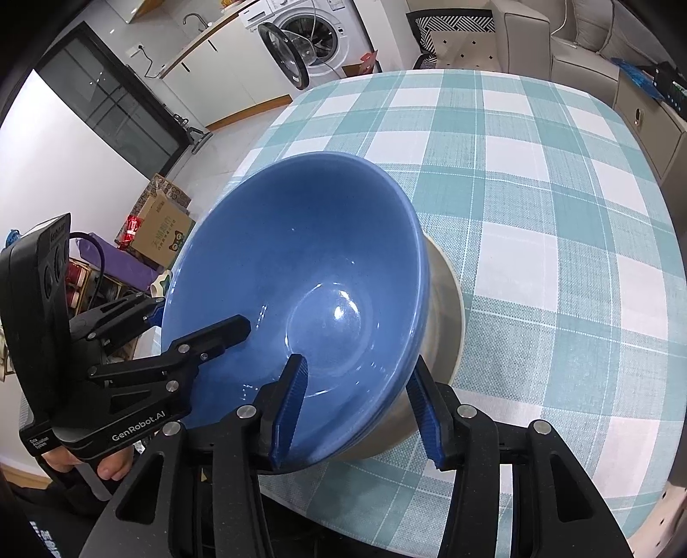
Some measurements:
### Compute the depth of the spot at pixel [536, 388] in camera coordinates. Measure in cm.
16 cm, roughly.

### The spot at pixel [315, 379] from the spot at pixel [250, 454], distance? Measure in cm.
It's about 10 cm.

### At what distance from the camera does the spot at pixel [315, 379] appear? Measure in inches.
It's roughly 6 in from the lens.

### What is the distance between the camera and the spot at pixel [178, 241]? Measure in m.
The depth is 1.17 m.

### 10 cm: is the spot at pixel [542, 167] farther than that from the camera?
yes

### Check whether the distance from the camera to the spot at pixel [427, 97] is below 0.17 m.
no

